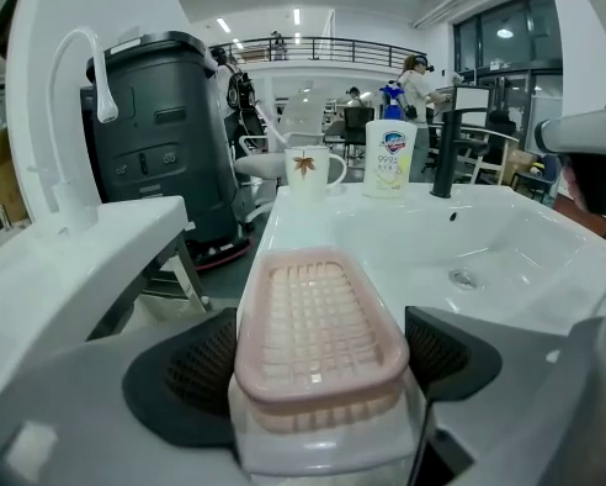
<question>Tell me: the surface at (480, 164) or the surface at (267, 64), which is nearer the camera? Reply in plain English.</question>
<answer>Between the surface at (480, 164) and the surface at (267, 64), the one that comes first in depth is the surface at (480, 164).</answer>
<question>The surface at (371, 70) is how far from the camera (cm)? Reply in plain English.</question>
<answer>Judging by eye, the surface at (371, 70) is 365.8 cm from the camera.</answer>
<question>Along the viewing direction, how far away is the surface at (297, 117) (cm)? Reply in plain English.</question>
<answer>The surface at (297, 117) sits 107.7 cm from the camera.</answer>
